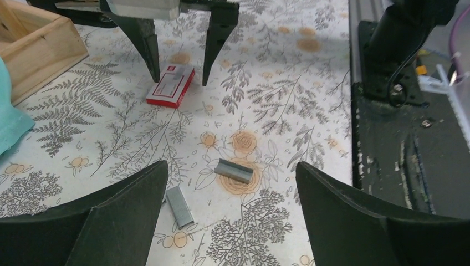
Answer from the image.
Prompt: Estimate the distance between the fingertips and the white-and-red box near (x=165, y=95). [millimeters] Number only.
Response: 170

Prompt: Estimate the distance between the fingertips and the flowered table cloth near (x=265, y=120). [millimeters] Number only.
Response: 139

